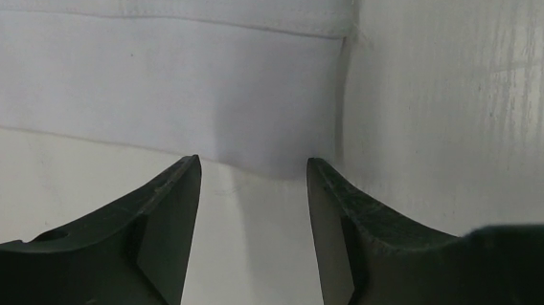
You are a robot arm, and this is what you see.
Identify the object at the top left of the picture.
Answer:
It is a piece of plain, pale fabric with a visible seam or fold.
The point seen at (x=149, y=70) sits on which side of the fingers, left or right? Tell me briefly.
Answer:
Left, I think.
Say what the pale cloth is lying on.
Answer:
a plain white surface
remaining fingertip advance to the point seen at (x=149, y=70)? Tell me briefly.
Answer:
The point seen at (x=149, y=70): 0.048 m.
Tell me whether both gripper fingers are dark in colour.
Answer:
yes, both are
